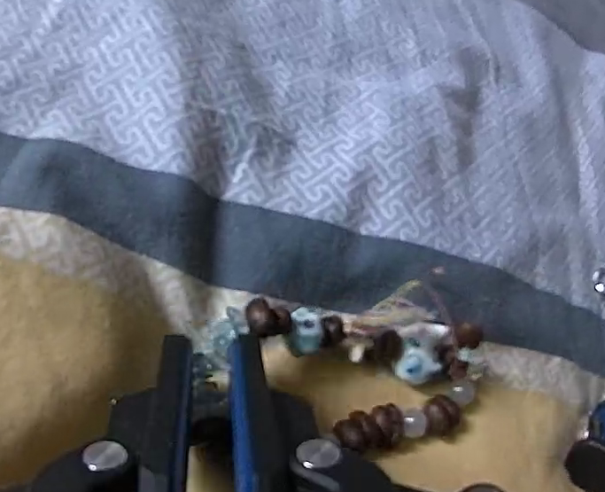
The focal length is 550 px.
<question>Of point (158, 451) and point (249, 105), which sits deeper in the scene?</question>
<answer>point (249, 105)</answer>
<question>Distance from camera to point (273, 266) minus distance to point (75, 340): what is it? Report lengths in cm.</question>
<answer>3.0</answer>
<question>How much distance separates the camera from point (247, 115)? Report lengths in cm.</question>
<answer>15.8</answer>
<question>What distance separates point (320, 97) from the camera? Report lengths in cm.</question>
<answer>17.3</answer>
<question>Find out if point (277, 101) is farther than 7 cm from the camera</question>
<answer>Yep.</answer>
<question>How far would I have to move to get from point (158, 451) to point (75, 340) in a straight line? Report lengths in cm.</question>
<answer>4.1</answer>
